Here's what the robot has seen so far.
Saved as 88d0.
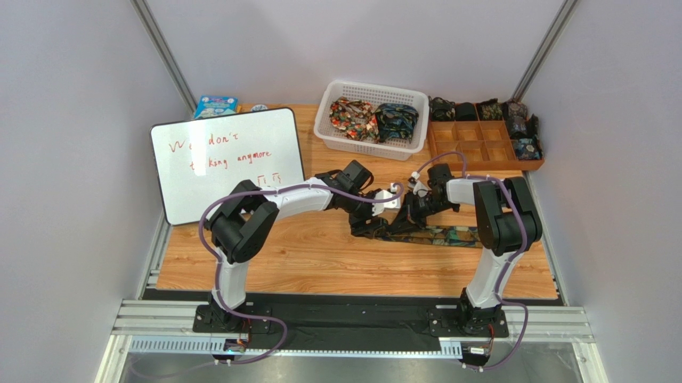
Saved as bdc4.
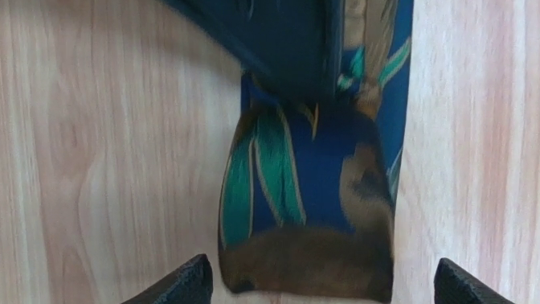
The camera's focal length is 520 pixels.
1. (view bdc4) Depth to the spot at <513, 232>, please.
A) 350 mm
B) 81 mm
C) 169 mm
C
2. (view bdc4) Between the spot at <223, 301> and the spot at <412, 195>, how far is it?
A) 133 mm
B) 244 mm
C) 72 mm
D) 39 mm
C
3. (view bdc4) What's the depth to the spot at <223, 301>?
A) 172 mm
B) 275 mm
A
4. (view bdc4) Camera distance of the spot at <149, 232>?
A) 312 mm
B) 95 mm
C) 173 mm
C
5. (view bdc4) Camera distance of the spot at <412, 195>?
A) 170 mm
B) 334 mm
A
